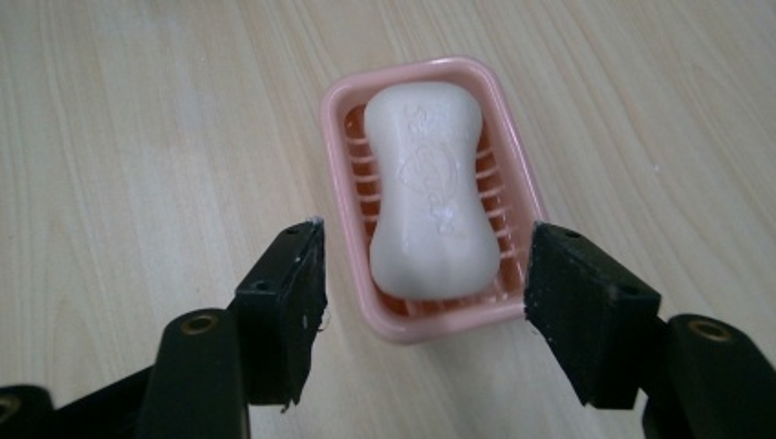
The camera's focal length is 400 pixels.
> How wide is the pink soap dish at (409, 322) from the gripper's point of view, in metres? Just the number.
0.082
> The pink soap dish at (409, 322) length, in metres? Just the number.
0.116
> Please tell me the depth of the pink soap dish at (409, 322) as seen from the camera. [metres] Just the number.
0.149
